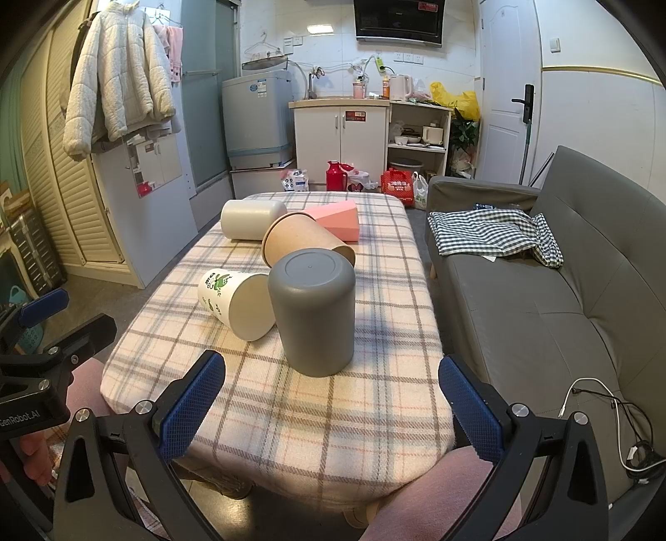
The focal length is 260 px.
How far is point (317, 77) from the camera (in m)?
1.688
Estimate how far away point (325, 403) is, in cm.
20.7
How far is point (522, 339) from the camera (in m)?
0.475
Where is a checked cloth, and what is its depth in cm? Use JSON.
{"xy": [341, 440], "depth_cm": 17.9}
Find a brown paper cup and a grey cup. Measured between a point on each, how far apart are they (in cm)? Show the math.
Brown paper cup: pixel (294, 232), depth ~ 29.3 cm
Grey cup: pixel (313, 282), depth ~ 17.9 cm
Difference across the image ~ 6.5 cm
Depth difference = 29.3 - 17.9 = 11.4 cm
Total distance = sqrt(difference across the image**2 + depth difference**2) = sqrt(6.5**2 + 11.4**2) = 13.1 cm
